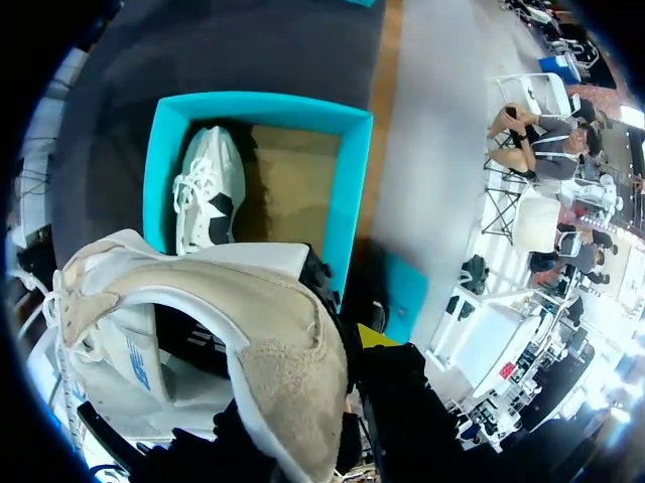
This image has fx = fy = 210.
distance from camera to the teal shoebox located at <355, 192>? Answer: 0.281 meters.
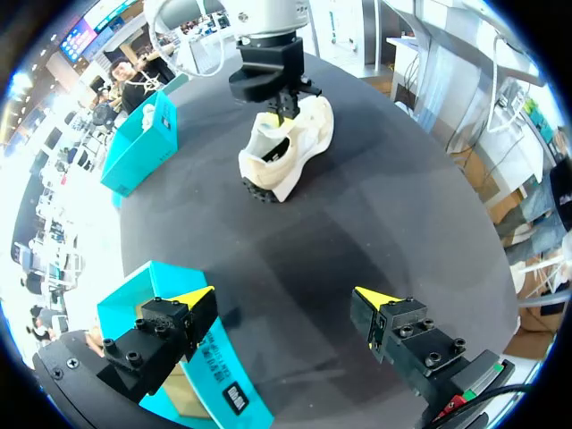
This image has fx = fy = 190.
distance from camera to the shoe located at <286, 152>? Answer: 0.320 meters.
